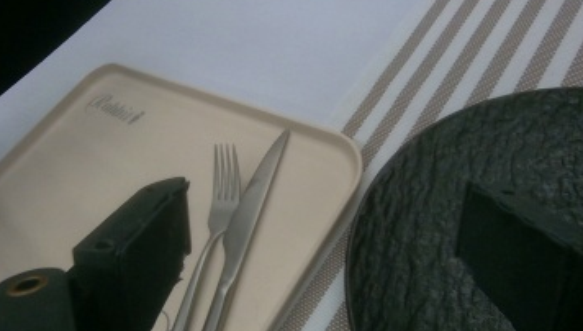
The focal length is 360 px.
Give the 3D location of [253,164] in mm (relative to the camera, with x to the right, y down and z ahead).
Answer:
(-29, -1, 271)

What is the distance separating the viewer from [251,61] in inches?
13.93

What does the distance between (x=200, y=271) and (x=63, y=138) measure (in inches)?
10.23

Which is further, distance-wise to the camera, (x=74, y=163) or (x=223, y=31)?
(x=223, y=31)

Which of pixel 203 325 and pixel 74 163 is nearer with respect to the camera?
pixel 203 325

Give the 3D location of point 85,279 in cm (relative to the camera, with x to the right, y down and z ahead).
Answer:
(-3.8, 2.1, 6.4)

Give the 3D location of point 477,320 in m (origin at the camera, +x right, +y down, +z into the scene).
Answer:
(0.086, 0.071, 0.162)

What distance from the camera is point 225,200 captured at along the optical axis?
0.852 feet

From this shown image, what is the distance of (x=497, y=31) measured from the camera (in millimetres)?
271

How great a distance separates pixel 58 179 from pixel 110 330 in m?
0.34

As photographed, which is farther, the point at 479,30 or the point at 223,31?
the point at 223,31

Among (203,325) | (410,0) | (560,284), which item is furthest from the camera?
(410,0)

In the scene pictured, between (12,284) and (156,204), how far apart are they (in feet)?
0.10

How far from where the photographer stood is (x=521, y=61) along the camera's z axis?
0.25 meters

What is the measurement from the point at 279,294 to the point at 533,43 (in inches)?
9.65

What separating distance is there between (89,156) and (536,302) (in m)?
0.38

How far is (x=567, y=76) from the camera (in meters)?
0.23

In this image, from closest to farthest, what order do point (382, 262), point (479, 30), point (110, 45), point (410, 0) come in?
point (382, 262), point (479, 30), point (410, 0), point (110, 45)

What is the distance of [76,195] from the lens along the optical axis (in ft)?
1.06

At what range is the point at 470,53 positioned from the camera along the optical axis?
267mm

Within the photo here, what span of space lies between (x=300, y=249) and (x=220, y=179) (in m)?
0.09

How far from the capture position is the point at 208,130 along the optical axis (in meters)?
0.31

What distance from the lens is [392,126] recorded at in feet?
0.83
